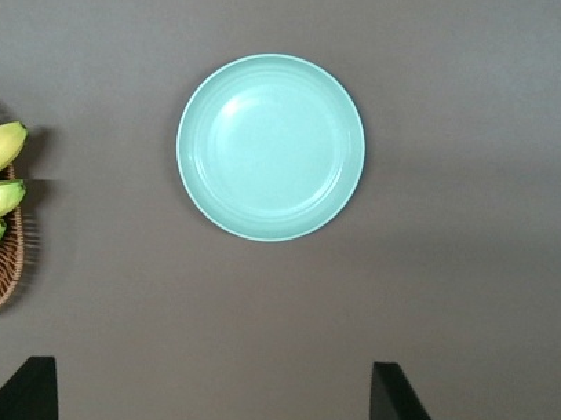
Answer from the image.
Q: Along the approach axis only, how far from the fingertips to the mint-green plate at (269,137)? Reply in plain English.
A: The along-axis distance from the fingertips to the mint-green plate works out to 16.9 inches.
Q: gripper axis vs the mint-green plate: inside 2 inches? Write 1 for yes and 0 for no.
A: 0
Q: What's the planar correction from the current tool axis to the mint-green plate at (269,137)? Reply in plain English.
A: The alignment correction needed for the mint-green plate at (269,137) in gripper coordinates is 1.3 inches to the right and 3.3 inches up.
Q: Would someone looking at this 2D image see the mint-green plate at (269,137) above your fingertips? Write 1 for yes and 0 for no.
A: 1.
